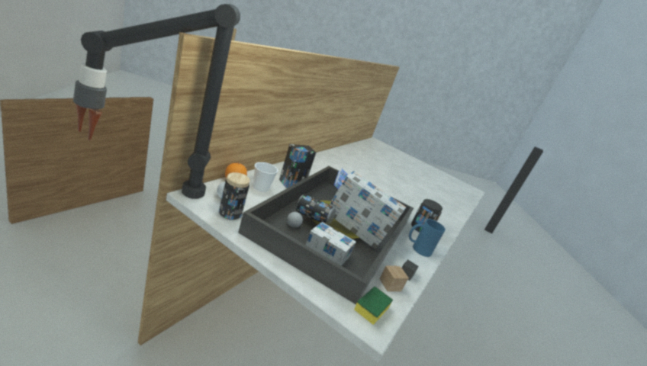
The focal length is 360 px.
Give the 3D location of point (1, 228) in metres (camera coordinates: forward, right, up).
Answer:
(1.727, -1.542, -0.218)

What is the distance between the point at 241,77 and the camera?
117.8 centimetres

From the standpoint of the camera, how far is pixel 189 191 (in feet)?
3.719

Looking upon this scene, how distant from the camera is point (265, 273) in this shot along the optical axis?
985mm

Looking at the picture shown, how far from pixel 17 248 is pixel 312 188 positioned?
140.0 centimetres

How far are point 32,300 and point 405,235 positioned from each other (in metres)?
1.522

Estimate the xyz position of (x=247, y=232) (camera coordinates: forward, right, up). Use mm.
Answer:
(1054, -222, -146)

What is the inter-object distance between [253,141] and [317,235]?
0.517 m

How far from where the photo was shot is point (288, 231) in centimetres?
115.3

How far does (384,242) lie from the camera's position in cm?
127.7

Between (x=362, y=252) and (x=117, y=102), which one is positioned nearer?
(x=362, y=252)

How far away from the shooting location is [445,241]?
4.725 feet

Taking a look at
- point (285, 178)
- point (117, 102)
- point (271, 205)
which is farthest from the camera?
point (117, 102)

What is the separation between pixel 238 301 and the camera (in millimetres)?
1785

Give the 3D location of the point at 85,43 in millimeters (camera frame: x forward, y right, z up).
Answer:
(954, -632, 371)

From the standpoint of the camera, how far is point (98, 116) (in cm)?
103.8

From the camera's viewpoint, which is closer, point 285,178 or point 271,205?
point 271,205

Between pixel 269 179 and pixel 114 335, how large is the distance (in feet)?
2.960

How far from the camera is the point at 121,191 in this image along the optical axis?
219.9cm

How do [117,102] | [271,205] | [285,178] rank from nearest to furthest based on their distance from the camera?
[271,205]
[285,178]
[117,102]

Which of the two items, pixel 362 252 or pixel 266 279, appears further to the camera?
pixel 266 279

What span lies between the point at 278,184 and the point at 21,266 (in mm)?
1213

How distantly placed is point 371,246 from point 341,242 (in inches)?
7.41
